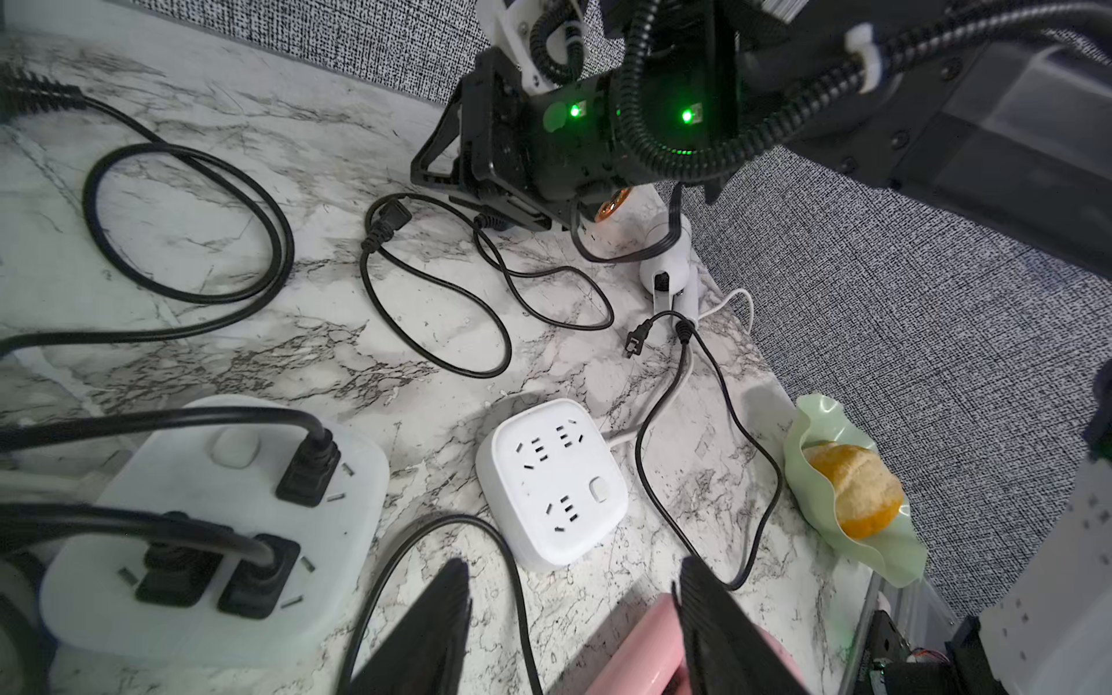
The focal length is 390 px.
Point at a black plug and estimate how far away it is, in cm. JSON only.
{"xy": [307, 476], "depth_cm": 16.9}
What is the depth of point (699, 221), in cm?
74.7
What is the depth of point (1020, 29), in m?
0.12
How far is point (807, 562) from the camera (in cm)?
42.8
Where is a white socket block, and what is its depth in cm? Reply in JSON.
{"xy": [550, 476], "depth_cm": 25.8}
